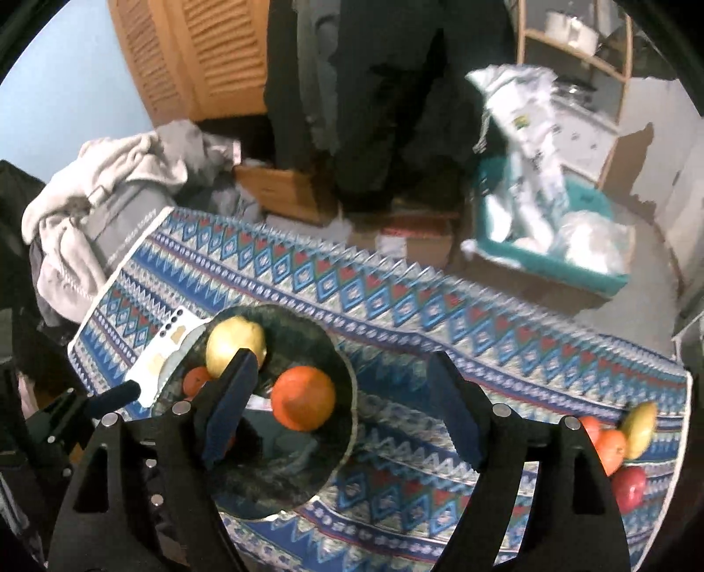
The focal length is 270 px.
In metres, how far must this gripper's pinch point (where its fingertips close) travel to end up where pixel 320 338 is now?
0.149

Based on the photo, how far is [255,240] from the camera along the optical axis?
1.325 ft

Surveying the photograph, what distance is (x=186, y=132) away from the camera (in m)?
0.626

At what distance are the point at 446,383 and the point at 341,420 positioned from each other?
0.557ft

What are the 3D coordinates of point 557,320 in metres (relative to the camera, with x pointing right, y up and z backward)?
(0.276, -0.046, -0.262)

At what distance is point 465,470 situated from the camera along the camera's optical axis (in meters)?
0.209

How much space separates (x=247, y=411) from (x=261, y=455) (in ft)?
0.185

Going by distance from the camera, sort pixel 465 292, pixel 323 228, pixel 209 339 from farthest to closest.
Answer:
pixel 323 228 > pixel 465 292 > pixel 209 339

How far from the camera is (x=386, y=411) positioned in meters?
0.242

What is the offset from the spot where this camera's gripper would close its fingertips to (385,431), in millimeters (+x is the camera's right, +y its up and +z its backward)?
(41, -104, -101)

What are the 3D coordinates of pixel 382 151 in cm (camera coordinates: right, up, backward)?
(7.9, 25.2, -46.7)

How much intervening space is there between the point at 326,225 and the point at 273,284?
581 millimetres

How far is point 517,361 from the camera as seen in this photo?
10.29 inches

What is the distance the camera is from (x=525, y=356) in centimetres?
26.1

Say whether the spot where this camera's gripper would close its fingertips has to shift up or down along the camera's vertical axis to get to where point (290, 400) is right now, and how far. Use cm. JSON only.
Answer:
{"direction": "down", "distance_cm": 7.1}

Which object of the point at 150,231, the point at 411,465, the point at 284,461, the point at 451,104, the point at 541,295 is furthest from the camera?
the point at 150,231

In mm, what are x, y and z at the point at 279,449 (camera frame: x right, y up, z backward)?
(-67, -179, -251)

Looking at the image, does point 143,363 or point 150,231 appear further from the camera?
point 150,231

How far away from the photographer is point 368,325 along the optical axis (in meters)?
0.319

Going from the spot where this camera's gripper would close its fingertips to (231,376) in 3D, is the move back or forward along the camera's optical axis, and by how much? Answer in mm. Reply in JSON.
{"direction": "back", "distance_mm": 39}

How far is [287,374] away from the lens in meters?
0.249

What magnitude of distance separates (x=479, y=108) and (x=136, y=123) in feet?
3.965

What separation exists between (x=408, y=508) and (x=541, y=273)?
41.4cm

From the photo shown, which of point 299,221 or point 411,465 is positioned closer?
point 411,465

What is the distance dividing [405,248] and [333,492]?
1.882 feet

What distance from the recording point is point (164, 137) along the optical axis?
1.918 ft

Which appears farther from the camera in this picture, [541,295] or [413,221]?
[413,221]
